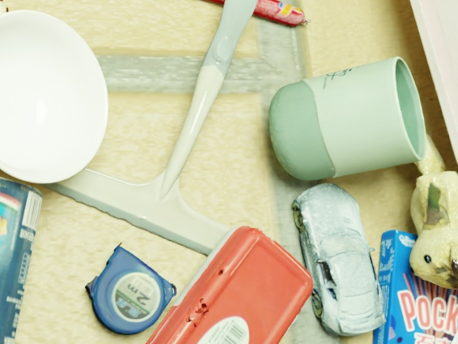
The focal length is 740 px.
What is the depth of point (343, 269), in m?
0.58
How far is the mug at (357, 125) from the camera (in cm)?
60.0
